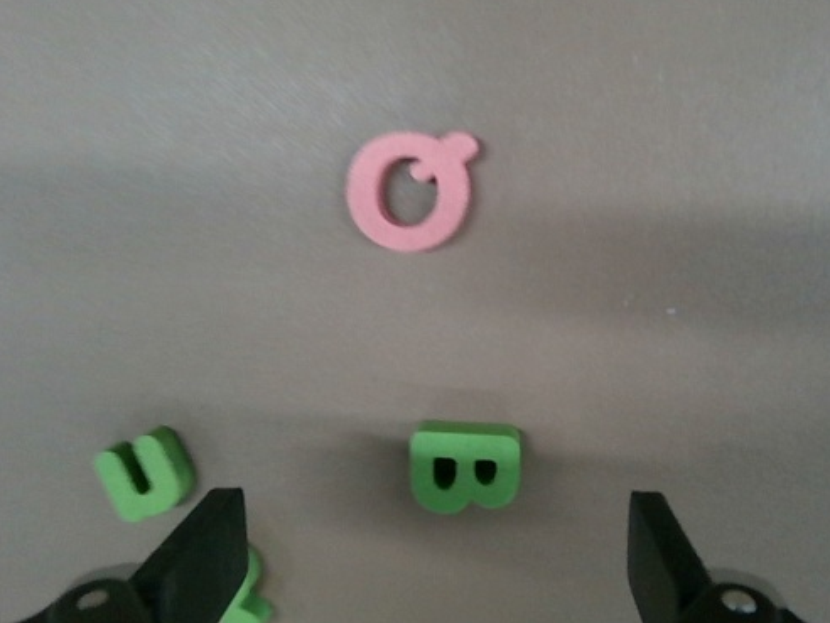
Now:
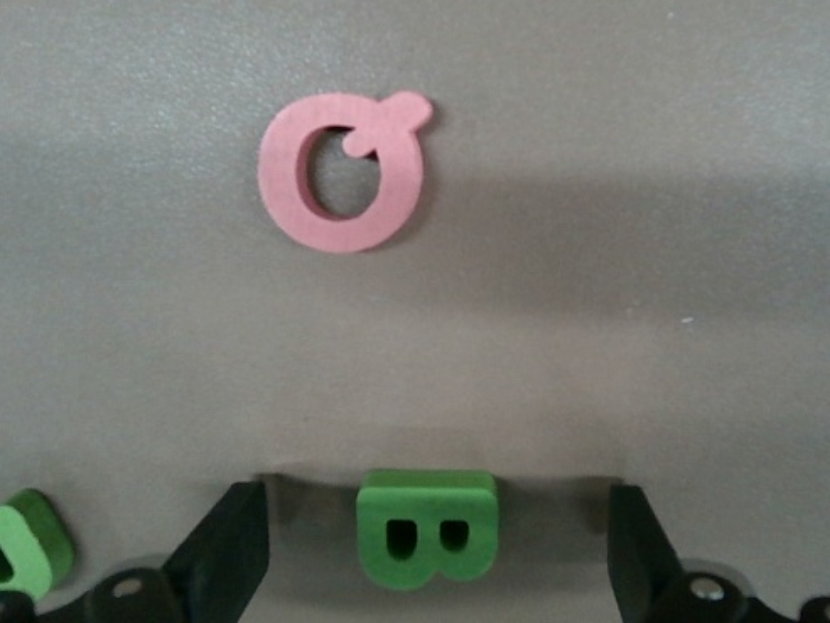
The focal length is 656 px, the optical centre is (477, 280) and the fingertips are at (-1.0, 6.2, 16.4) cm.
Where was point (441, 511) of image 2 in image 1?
[475, 452]
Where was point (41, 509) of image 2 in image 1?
[172, 440]
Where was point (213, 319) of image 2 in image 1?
[307, 300]
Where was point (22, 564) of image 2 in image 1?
[158, 481]
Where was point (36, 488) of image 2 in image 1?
[168, 426]
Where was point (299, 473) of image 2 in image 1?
[367, 420]
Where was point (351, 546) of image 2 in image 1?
[406, 476]
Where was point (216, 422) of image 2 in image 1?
[305, 379]
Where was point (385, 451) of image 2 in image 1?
[434, 406]
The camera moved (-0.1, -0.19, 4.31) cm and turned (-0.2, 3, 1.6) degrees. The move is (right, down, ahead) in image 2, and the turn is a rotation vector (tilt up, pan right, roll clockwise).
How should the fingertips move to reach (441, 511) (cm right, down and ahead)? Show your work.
Same point in image 1: (475, 452)
Lens distortion: small
With the camera's turn undone = (475, 452) rotated by (0.2, -3, -1.6) degrees = (445, 450)
Shift in y = 450 - 511 = -61 px
Pixels from centre = 450 - 280 = 170 px
Depth = (focal length · move down - pixels from centre · move ahead) / shift = (656 · (-0.19) - 170 · 4.31) / (-61) = (-124.64 - 732.7) / (-61) = -857.34 / (-61) = 14.1 cm
Right of the camera = (x - centre x) · depth / focal length = (441 - 477) · 14.1 / 656 = -0.8 cm
Down from the camera = (y - centre y) · depth / focal length = (511 - 280) · 14.1 / 656 = 5.0 cm
Offset = (right, down, depth) - fingertips = (-0.8, 5.0, 14.1) - (-1.0, 6.2, 16.4) = (0.2, -1.2, -2.3) cm
Between the fingers? maybe
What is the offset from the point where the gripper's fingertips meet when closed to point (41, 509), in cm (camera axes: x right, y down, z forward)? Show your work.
Same point in image 1: (172, 440)
Lens distortion: small
With the camera's turn undone = (172, 440) rotated by (0.2, -3, -1.6) degrees = (134, 451)
Shift in x = 134 - 41 = 93 px
Pixels from centre = 134 - 477 = -343 px
Depth = (focal length · move right - pixels from centre · move ahead) / shift = (656 · (-0.1) - (-343) · 4.31) / 93 = (-65.6 - (-1478.33)) / 93 = 1412.73 / 93 = 15.2 cm
Right of the camera = (x - centre x) · depth / focal length = (41 - 477) · 15.2 / 656 = -10.1 cm
Down from the camera = (y - centre y) · depth / focal length = (509 - 280) · 15.2 / 656 = 5.3 cm
Offset = (right, down, depth) - fingertips = (-10.1, 5.3, 15.2) - (-1.0, 6.2, 16.4) = (-9.1, -0.9, -1.2) cm
Between the fingers? no
